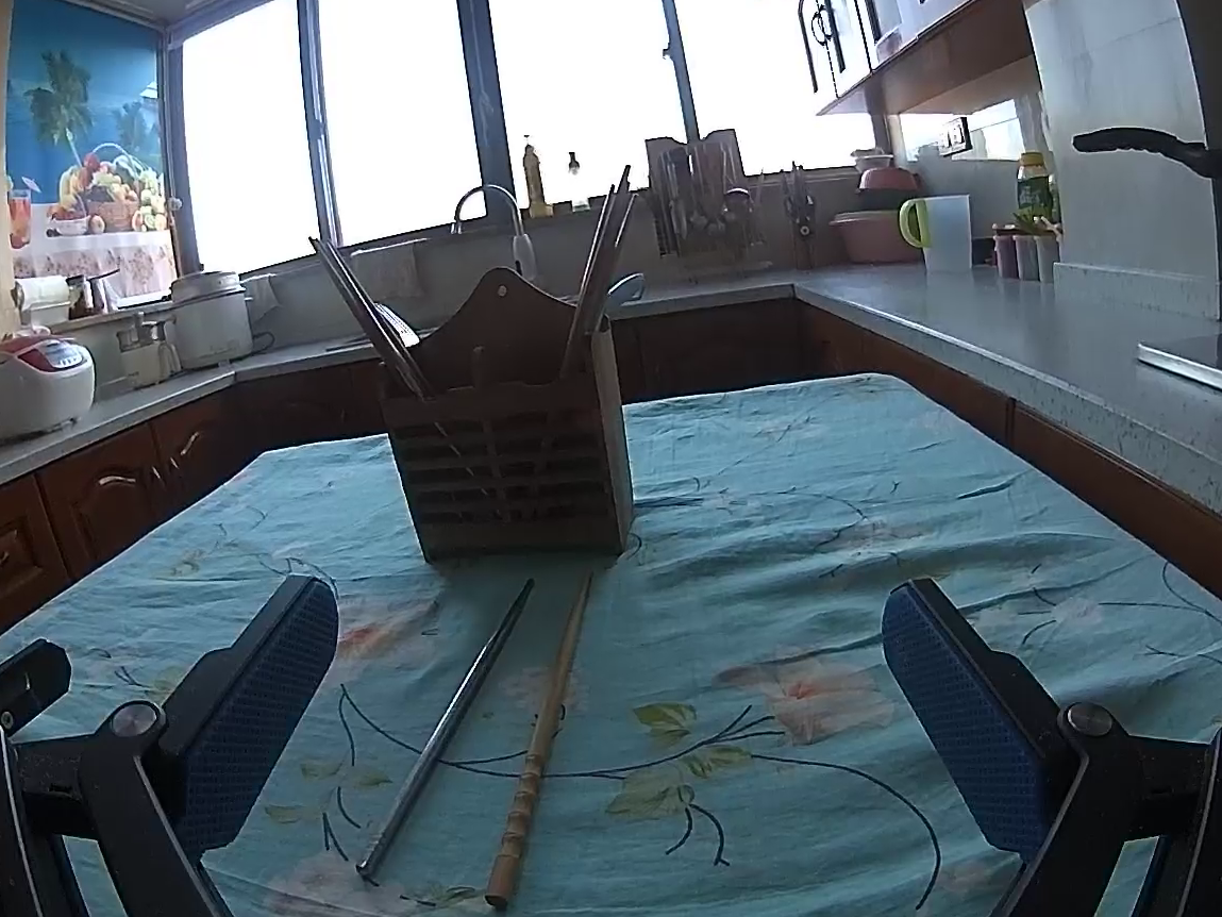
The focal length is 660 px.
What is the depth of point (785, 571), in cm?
33.9
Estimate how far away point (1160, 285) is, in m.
0.56
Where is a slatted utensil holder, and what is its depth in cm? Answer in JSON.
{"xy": [513, 459], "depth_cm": 40.1}
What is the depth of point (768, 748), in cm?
21.3
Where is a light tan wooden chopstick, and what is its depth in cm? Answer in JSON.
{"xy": [500, 886], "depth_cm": 16.1}
